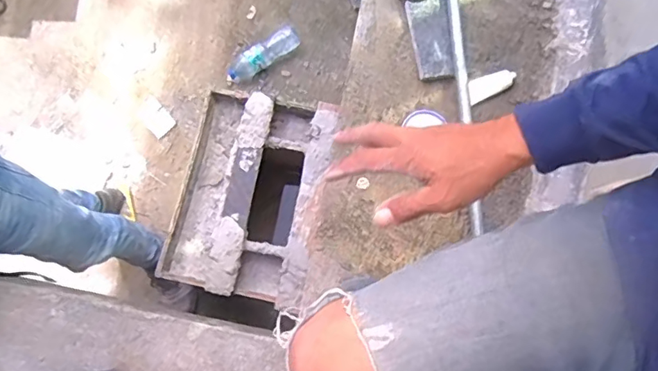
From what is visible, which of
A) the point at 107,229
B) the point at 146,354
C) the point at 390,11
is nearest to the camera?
the point at 146,354

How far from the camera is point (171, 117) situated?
5.670 feet

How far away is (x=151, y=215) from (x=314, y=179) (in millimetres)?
692

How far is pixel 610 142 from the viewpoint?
0.412 m

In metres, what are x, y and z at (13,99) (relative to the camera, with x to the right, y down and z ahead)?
(-1.094, -0.296, 1.778)

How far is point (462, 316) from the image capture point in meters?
0.404

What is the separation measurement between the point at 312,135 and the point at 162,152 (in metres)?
0.642

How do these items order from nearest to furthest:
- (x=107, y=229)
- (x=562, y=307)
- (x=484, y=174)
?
(x=562, y=307) < (x=484, y=174) < (x=107, y=229)

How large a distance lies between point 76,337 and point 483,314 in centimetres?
78.8

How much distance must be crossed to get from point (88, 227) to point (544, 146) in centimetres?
101.1

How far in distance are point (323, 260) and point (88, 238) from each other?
1.848 feet

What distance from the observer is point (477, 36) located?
3.330ft

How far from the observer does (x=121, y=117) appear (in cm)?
177.0

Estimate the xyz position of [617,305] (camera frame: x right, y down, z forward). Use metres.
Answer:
(0.226, 0.093, 0.400)

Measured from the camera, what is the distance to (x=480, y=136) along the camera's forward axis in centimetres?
45.5

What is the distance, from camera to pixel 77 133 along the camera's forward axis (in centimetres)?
175.5

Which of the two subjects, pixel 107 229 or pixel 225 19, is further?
pixel 225 19

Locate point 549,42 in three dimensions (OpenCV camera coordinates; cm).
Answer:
(43.6, -28.3, 101.1)

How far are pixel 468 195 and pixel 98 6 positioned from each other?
1777 millimetres

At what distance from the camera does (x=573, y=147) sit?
1.388 ft

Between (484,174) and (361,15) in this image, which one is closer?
(484,174)

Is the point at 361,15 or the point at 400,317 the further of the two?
the point at 361,15

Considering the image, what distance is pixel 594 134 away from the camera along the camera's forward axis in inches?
16.06
